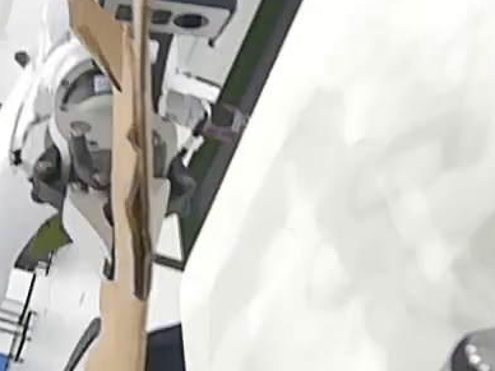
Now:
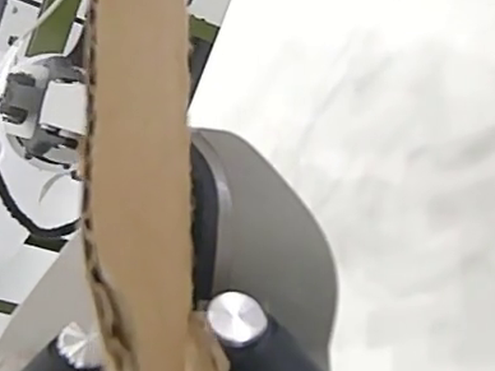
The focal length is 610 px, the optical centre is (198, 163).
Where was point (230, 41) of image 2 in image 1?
out of view
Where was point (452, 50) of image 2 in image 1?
out of view
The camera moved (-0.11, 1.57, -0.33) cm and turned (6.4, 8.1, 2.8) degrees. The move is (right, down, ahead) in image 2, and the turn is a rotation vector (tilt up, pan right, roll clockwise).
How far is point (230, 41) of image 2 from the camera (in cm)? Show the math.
Match in image 1: out of view, so can't triangulate
Estimated depth: about 60.8 cm
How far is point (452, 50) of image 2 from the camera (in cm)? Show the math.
Match in image 1: out of view, so can't triangulate
Estimated depth: about 31.5 cm
